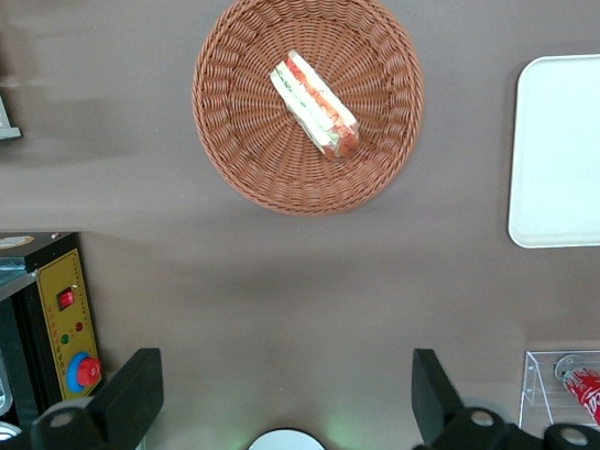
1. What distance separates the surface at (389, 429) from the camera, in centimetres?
72.7 cm
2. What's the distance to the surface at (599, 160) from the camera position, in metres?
0.573 m
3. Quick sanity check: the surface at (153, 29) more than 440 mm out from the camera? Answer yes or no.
yes
